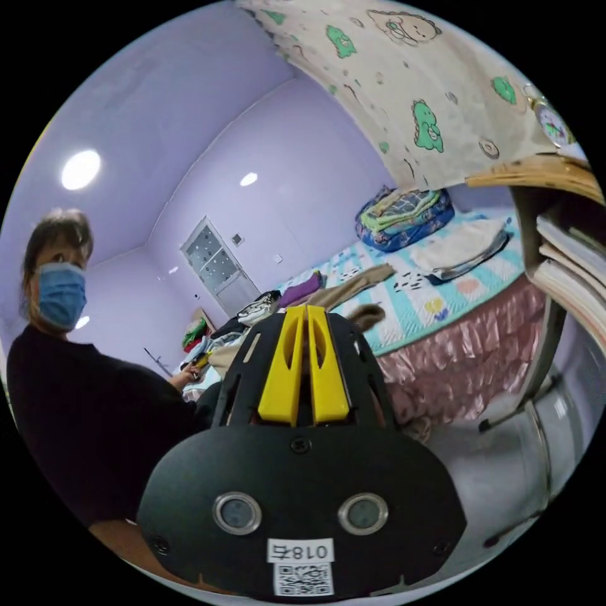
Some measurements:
Of the surface at <156, 300> and the khaki shorts at <353, 285>, the camera is closer to the khaki shorts at <353, 285>.
From the lens, the surface at <332, 231> is about 1.92 metres away.
The image puts the surface at <339, 179> at a depth of 1.63 metres.
